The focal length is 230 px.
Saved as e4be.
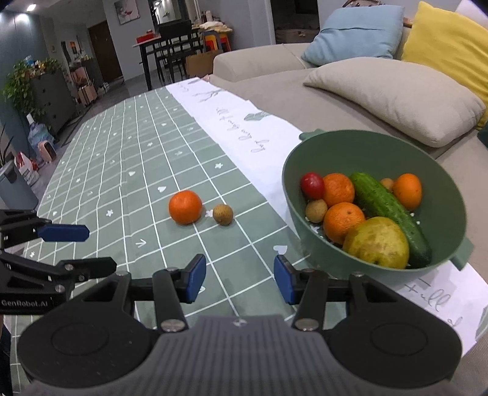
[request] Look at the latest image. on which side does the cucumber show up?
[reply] Right.
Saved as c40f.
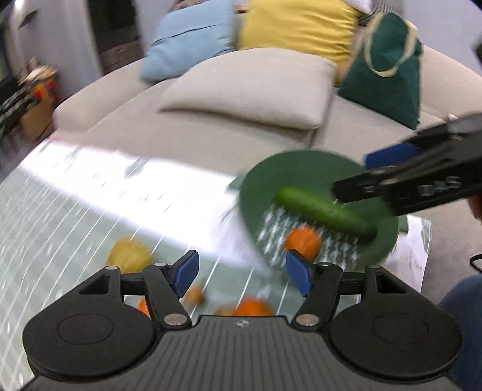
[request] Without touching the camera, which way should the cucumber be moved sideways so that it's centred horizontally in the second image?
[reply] Left.
